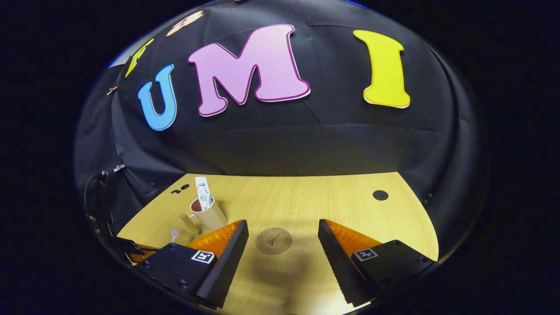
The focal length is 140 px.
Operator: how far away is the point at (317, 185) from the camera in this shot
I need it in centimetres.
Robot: roughly 50.5 centimetres
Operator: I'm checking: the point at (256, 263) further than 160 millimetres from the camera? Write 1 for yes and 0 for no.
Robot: 1
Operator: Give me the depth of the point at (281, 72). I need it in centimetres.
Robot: roughly 31.2 centimetres
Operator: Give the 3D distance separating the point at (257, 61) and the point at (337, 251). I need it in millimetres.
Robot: roughly 460 millimetres
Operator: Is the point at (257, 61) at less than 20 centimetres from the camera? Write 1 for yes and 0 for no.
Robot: 0
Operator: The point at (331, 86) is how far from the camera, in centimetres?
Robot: roughly 32.1 centimetres
